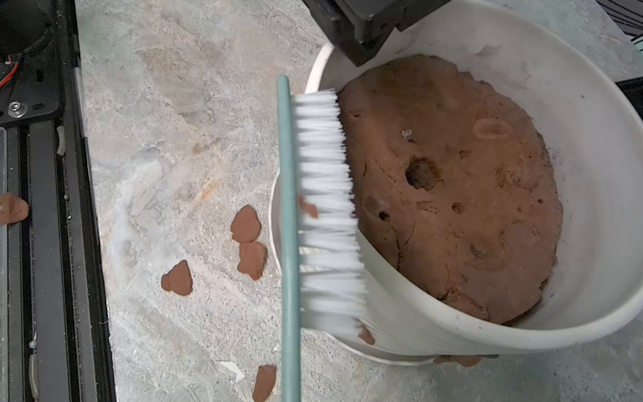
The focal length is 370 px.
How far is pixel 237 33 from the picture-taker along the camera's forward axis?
1.214 feet

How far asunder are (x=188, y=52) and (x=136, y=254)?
0.19m

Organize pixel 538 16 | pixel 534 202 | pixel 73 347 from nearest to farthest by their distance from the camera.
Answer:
pixel 534 202 < pixel 73 347 < pixel 538 16

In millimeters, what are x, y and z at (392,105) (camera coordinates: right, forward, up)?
(40, 220, 53)

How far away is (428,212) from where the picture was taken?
0.21 metres

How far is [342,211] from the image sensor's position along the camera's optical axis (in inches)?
4.11

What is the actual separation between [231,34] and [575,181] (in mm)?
313

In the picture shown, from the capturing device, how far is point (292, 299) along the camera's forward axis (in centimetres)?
8.8

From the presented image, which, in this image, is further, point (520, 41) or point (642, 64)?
point (642, 64)

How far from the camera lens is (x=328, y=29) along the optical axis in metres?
0.16

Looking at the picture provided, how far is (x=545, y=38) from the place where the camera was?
21.7 centimetres

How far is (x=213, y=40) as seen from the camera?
36.2 cm

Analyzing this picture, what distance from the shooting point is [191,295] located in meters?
0.30

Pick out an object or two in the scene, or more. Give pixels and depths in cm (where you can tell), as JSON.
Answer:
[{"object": "big brown mound", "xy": [452, 187], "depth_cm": 21.3}, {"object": "brush", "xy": [325, 206]}]

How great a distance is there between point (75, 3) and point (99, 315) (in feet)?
1.00

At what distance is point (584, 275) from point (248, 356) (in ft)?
0.73

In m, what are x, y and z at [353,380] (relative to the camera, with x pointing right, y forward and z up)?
(0.022, 0.312, -0.129)

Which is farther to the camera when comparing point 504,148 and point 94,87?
point 94,87
